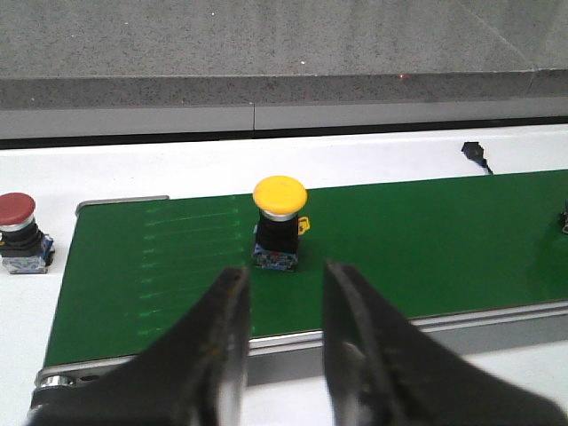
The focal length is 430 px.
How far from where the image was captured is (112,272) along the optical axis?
0.34 m

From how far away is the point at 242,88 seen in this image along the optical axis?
533 millimetres

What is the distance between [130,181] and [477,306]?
387 mm

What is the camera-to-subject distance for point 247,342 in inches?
4.23

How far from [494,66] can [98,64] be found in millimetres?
501

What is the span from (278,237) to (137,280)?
0.11 metres

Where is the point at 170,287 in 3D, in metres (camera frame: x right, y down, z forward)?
(-0.087, 0.071, 0.332)

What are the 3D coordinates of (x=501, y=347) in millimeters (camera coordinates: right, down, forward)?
(191, 136, 386)

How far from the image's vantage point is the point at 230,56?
0.56m

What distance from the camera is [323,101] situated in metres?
0.56

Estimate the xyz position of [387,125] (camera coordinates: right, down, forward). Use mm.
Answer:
(147, -97, 623)

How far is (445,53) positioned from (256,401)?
499 millimetres

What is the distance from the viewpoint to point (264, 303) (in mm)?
325

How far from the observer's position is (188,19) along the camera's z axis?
632 millimetres

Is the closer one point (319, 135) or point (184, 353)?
point (184, 353)

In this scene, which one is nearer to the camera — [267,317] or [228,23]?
[267,317]

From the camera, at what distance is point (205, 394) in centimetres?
6.7

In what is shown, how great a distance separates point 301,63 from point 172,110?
17.3 cm

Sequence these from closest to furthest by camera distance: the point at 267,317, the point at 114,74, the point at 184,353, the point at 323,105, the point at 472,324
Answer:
the point at 184,353
the point at 267,317
the point at 472,324
the point at 114,74
the point at 323,105

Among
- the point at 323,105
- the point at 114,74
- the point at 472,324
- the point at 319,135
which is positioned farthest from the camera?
the point at 319,135

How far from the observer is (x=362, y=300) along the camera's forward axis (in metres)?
0.09

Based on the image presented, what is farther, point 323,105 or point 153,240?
point 323,105

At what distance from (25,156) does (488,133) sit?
619 mm
